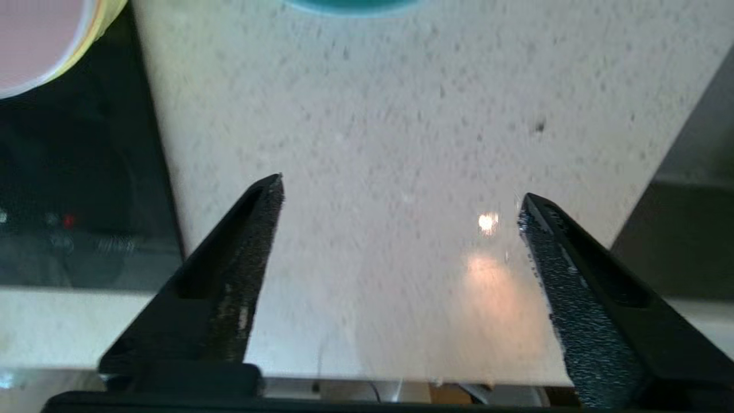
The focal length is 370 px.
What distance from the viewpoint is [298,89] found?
0.180 m

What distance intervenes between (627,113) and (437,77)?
11.2cm

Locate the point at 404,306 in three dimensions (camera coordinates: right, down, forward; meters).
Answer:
(0.028, 0.071, 0.271)

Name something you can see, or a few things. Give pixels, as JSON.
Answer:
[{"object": "pale pink bowl", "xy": [34, 40]}, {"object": "blue bowl", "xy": [352, 6]}]

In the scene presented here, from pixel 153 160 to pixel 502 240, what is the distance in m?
0.211

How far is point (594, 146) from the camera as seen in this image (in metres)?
0.213

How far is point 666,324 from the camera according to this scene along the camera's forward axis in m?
0.075

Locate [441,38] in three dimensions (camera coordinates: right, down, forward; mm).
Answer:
(35, -80, 173)

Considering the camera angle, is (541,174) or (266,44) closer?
(266,44)

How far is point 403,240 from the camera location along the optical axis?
0.237 m

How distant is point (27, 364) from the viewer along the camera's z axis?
29.4 cm

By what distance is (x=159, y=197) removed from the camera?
20.6 centimetres

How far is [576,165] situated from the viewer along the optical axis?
0.716 ft

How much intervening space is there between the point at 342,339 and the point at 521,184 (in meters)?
0.174

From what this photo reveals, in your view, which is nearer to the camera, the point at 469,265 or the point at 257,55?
the point at 257,55

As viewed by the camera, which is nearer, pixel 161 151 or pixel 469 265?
pixel 161 151

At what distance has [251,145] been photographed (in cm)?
19.4

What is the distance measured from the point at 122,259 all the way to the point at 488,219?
0.231m
